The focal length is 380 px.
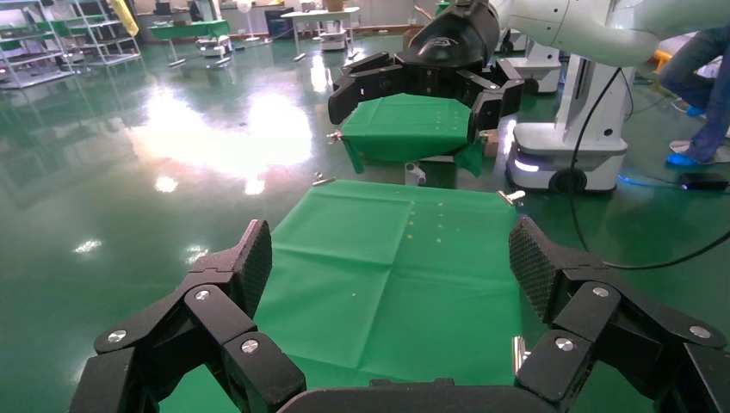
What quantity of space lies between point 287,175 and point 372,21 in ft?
13.891

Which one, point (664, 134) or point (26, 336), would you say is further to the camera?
point (664, 134)

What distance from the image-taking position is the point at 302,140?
2867 mm

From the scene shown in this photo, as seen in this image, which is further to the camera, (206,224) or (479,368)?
(206,224)

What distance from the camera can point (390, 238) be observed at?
0.894 m

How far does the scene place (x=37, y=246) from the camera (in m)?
1.825

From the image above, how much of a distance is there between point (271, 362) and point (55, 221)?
2527 mm

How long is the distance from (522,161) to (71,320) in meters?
2.212

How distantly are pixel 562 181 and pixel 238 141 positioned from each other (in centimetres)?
224.4

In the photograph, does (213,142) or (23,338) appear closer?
(23,338)

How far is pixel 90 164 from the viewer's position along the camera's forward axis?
255.2cm

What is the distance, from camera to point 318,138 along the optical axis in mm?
2889

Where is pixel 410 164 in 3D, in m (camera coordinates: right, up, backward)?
(0.172, 0.180, -1.459)

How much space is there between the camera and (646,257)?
1609mm

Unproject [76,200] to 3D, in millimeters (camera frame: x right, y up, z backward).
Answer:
(-1693, 60, -2168)

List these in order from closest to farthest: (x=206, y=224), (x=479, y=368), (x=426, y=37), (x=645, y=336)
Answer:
(x=645, y=336) → (x=426, y=37) → (x=479, y=368) → (x=206, y=224)

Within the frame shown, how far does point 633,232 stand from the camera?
1760 mm

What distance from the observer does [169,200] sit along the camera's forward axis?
7.137 ft

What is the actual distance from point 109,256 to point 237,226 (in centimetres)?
59.1

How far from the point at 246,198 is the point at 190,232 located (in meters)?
0.384

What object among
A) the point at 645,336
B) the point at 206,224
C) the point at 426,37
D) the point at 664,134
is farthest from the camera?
the point at 664,134

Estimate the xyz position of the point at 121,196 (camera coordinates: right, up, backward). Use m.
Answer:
(-1.454, 0.087, -2.214)

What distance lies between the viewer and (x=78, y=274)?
5.442 feet
